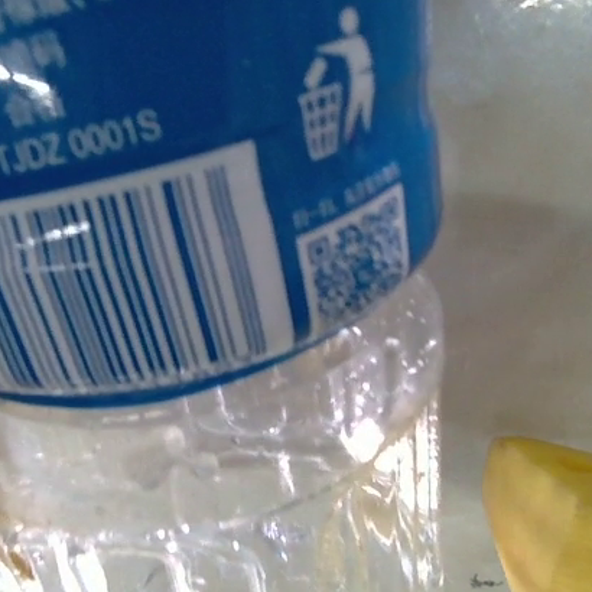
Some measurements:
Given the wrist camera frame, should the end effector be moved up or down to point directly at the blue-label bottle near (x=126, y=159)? up
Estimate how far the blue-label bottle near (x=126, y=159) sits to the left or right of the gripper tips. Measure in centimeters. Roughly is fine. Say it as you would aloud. left one centimetre
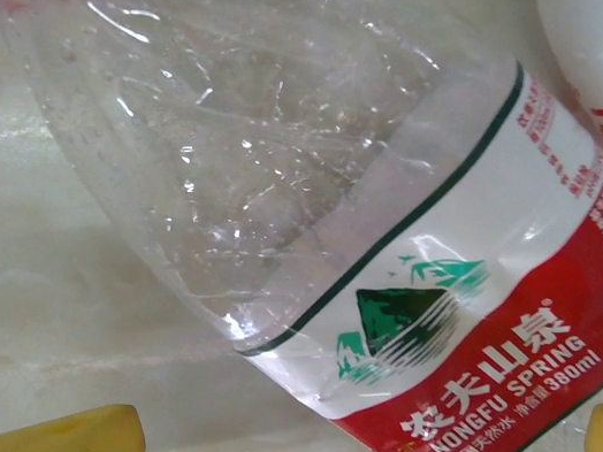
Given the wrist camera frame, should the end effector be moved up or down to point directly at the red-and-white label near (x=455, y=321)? up
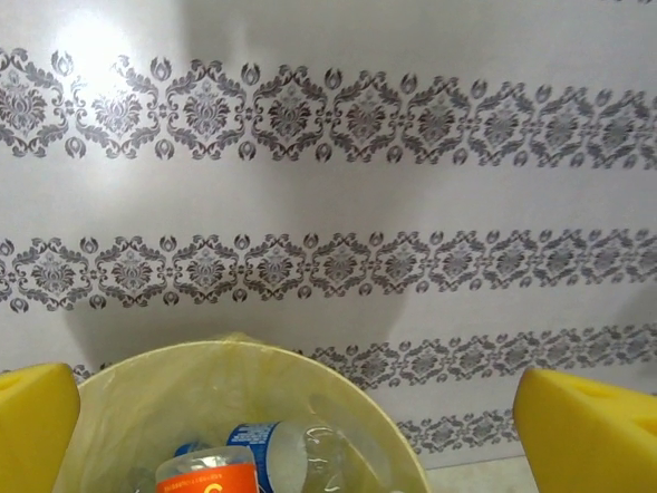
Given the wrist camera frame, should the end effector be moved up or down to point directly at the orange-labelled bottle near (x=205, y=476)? down
